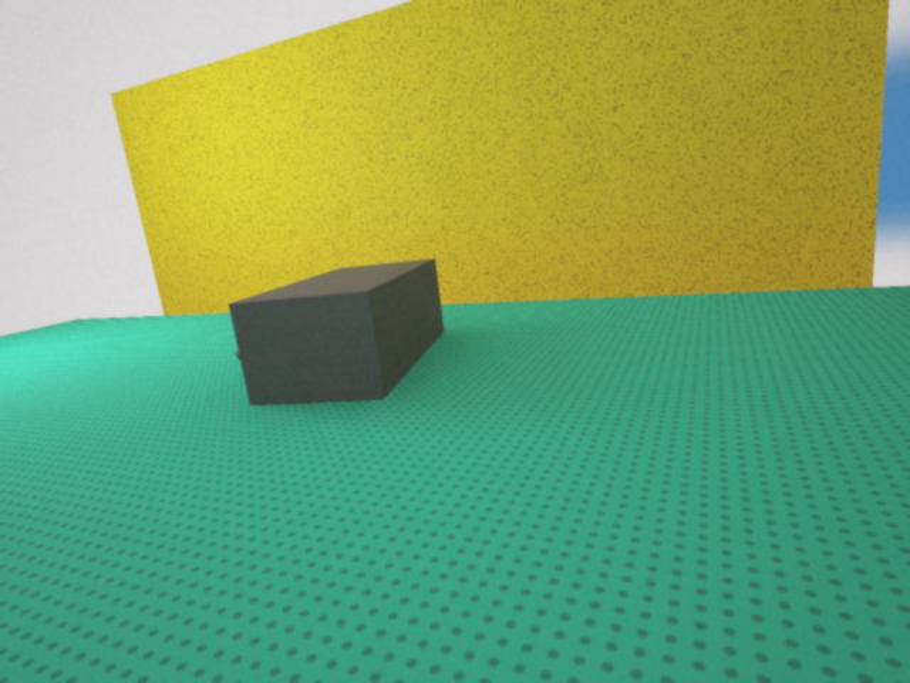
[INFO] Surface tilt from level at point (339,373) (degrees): 90
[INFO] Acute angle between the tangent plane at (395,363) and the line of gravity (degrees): 0
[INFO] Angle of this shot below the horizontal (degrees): 13
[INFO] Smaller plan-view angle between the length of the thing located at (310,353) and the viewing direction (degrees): 12
